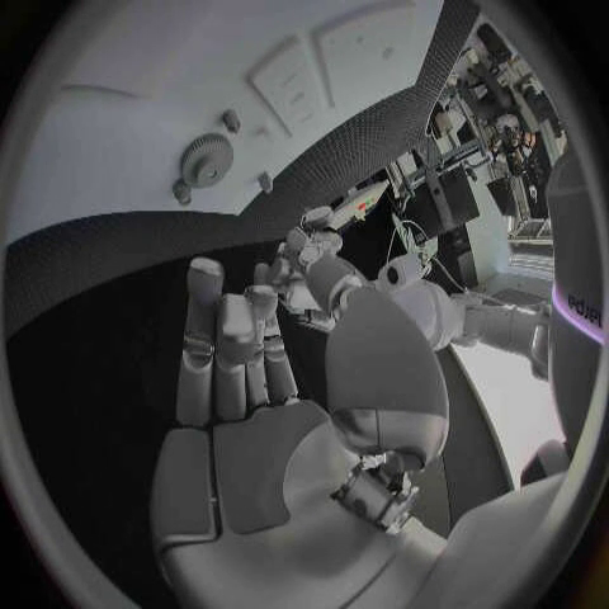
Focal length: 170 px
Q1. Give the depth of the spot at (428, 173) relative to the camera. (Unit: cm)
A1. 79.8

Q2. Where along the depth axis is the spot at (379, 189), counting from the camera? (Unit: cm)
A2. 115.4

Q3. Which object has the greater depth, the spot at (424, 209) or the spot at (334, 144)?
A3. spot at (424, 209)

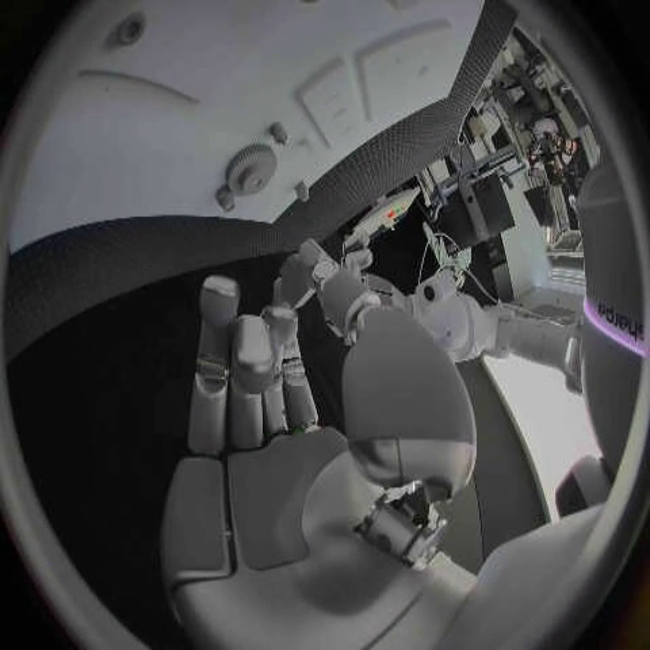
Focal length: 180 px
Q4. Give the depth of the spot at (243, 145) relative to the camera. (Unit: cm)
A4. 14.0

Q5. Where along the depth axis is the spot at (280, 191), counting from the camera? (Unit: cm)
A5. 26.1

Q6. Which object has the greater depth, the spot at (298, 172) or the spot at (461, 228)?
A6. spot at (461, 228)

